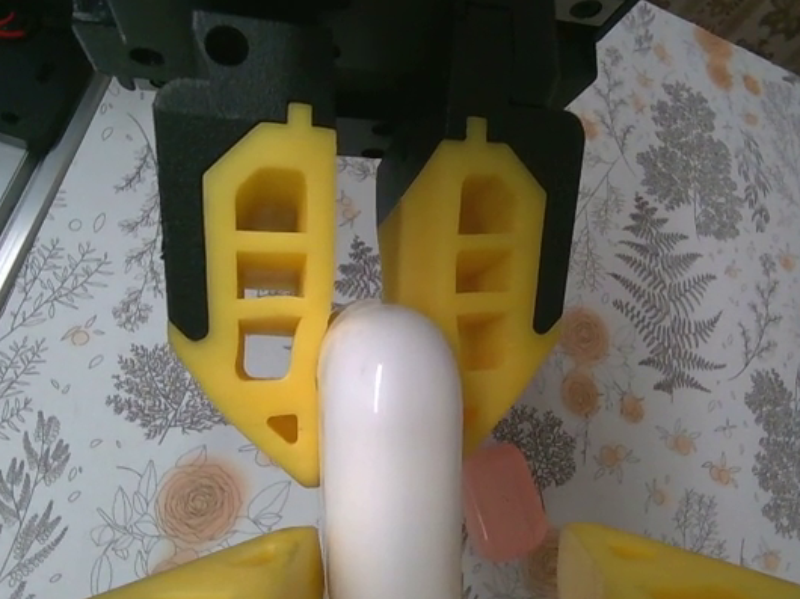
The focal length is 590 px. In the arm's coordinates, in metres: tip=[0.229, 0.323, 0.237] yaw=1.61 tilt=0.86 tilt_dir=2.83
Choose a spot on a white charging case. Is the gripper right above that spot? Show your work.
White charging case: pixel (390, 495)
Spot straight below the gripper: (442, 553)
Error right in the picture ~ -0.011 m
Error up in the picture ~ 0.007 m
Picture right, in the arm's axes = (cos(yaw), sin(yaw)) = (cos(1.61), sin(1.61)) = (-0.039, 0.999)
Picture up, in the arm's axes = (-sin(yaw), cos(yaw)) = (-0.999, -0.039)
Move = error right * picture right + error up * picture up = -0.011 * (-0.039, 0.999) + 0.007 * (-0.999, -0.039) = (-0.007, -0.011) m
New position = tip + move = (0.229, 0.323) + (-0.007, -0.011) = (0.222, 0.312) m
Distance to move = sqrt((-0.007)**2 + (-0.011)**2) = 0.013 m
Lined up (within 0.02 m)? 0.013 < 0.02, so yes
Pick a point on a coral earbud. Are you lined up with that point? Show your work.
Coral earbud: pixel (497, 510)
Spot straight below the gripper: (442, 553)
Error right in the picture ~ 0.113 m
Error up in the picture ~ 0.018 m
Picture right, in the arm's axes = (cos(yaw), sin(yaw)) = (cos(1.61), sin(1.61)) = (-0.039, 0.999)
Picture up, in the arm's axes = (-sin(yaw), cos(yaw)) = (-0.999, -0.039)
Move = error right * picture right + error up * picture up = 0.113 * (-0.039, 0.999) + 0.018 * (-0.999, -0.039) = (-0.022, 0.112) m
New position = tip + move = (0.229, 0.323) + (-0.022, 0.112) = (0.207, 0.435) m
Distance to move = sqrt((-0.022)**2 + 0.112**2) = 0.114 m
Lined up (within 0.02 m)? 0.114 >= 0.02, so no
